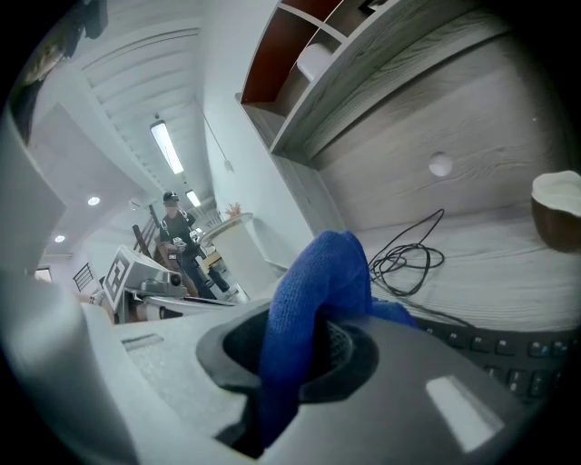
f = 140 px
When you look at this photo, can you tell me which of the two, the spot at pixel (344,222) or the blue cloth seen at (320,277), is positioned farther away from the camera that took it?

The spot at pixel (344,222).

When you look at this photo, can you tell me which of the two, the spot at pixel (403,183) or the spot at pixel (277,171), is positioned farther away from the camera that took it?

The spot at pixel (277,171).

When you look at this photo, can you tell me which of the two, the spot at pixel (379,286) or the spot at pixel (322,211), is positioned farther away from the camera that took it?

The spot at pixel (322,211).

